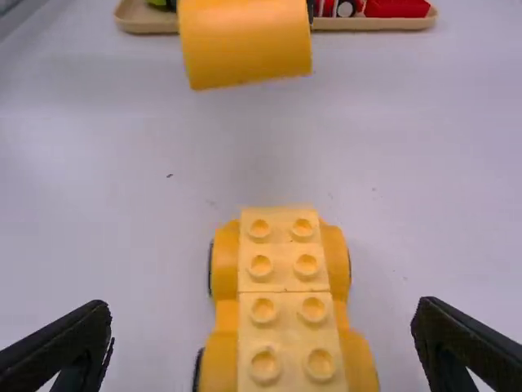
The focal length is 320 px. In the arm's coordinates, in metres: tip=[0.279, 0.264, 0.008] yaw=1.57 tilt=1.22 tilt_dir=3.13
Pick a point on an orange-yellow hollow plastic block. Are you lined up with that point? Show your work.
Orange-yellow hollow plastic block: at (236, 41)
Going straight down, the gripper lands at: (263, 327)
Gap right in the picture: about -0.008 m
Gap up in the picture: about 0.040 m
Picture right, in the arm's axes = (cos(yaw), sin(yaw)) = (cos(1.57), sin(1.57)) = (0.001, 1.000)
Picture up, in the arm's axes = (-sin(yaw), cos(yaw)) = (-1.000, 0.001)
Move = gap right * picture right + gap up * picture up = -0.008 * (0.001, 1.000) + 0.040 * (-1.000, 0.001) = (-0.040, -0.008) m
Goal = tip + move = (0.279, 0.264) + (-0.040, -0.008) = (0.239, 0.256) m
Distance to move = sqrt((-0.040)^2 + (-0.008)^2) = 0.041 m
Lined up (within 0.02 m)? 0.041 >= 0.02, so no
